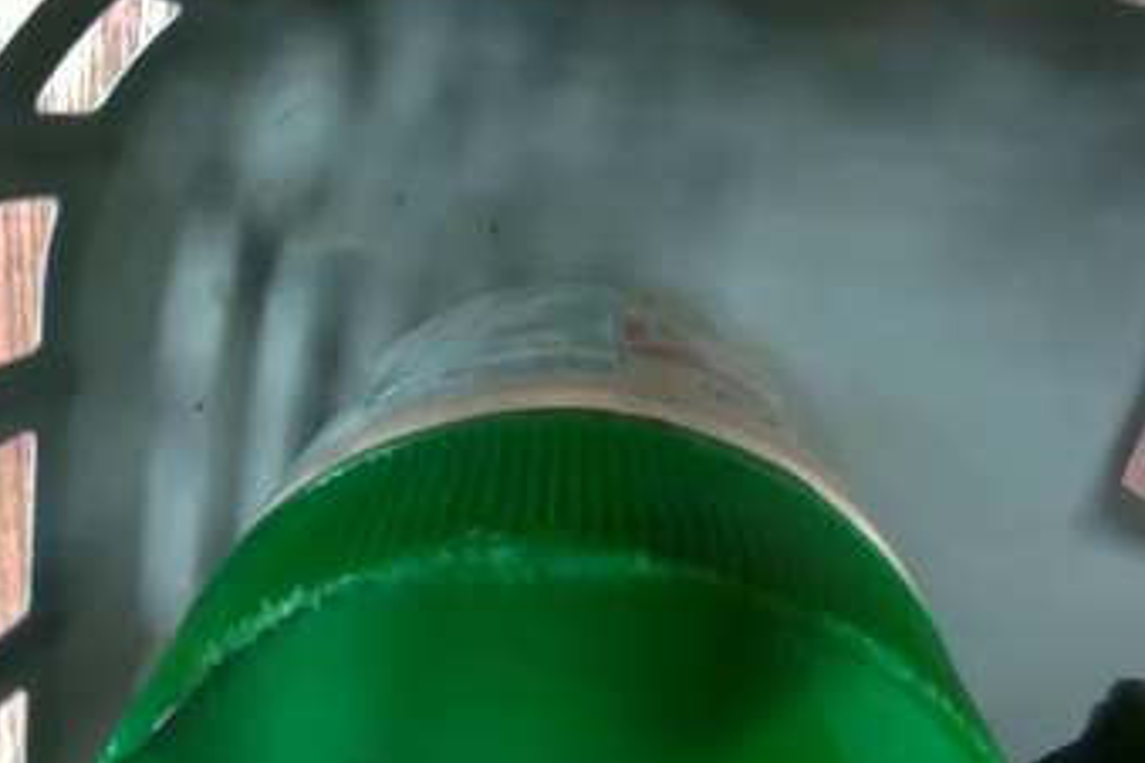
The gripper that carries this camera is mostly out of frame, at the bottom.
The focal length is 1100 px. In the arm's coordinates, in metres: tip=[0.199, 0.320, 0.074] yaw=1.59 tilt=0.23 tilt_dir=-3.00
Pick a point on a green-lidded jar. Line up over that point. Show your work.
Green-lidded jar: pixel (548, 720)
Spot straight below the gripper: (545, 745)
Error right in the image ≈ 0.001 m
Error up in the image ≈ 0.016 m
Image right, in the arm's axes = (cos(yaw), sin(yaw)) = (cos(1.59), sin(1.59)) = (-0.019, 1.000)
Image up, in the arm's axes = (-sin(yaw), cos(yaw)) = (-1.000, -0.019)
Move = error right · image right + error up · image up = 0.001 · (-0.019, 1.000) + 0.016 · (-1.000, -0.019) = (-0.016, 0.001) m
Target = tip + move = (0.199, 0.320) + (-0.016, 0.001) = (0.183, 0.321) m
Length of the move = √((-0.016)² + 0.001²) = 0.016 m
Lined up before moving (within 0.02 m)? 0.016 < 0.02, so yes
